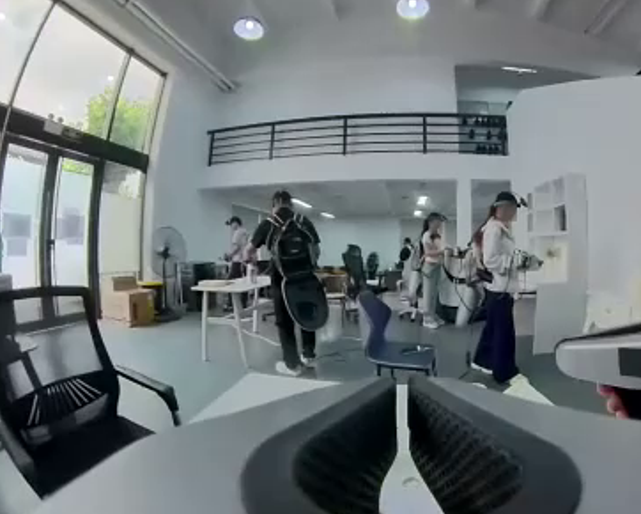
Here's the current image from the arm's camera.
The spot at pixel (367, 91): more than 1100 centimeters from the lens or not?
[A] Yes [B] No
B
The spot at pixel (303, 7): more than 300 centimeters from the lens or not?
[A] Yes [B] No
A
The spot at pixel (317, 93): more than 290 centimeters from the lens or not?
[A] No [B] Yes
B
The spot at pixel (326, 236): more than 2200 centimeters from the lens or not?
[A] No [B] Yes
A
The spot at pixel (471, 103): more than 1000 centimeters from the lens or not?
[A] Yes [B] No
B
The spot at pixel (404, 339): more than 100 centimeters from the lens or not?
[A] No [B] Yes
B
